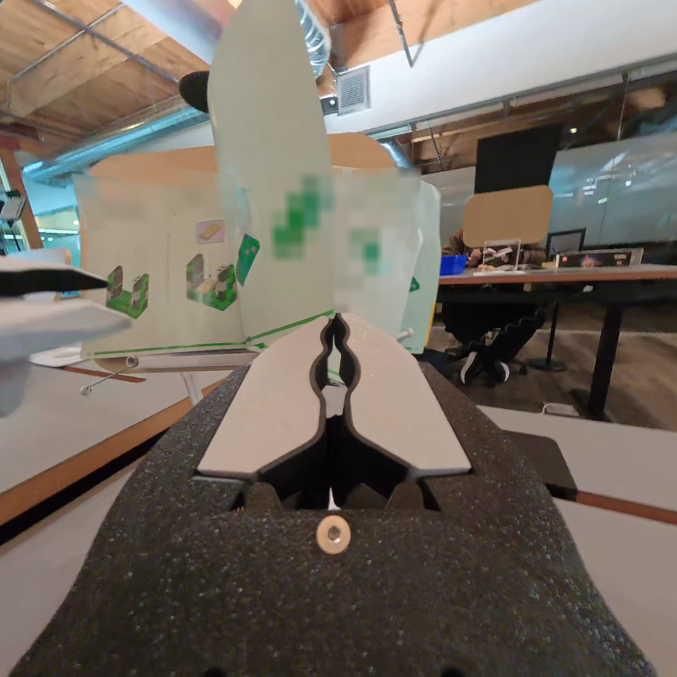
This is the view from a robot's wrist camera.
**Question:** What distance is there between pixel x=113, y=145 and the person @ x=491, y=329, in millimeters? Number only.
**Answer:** 5179

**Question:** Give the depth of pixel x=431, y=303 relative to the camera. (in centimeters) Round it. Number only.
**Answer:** 30

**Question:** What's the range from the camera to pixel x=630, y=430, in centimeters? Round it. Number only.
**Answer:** 39

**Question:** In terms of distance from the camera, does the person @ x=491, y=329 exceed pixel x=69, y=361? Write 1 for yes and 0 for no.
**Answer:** 1

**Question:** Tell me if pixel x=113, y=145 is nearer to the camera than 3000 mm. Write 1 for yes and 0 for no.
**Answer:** 0

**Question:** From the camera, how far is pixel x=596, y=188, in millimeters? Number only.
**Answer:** 2835

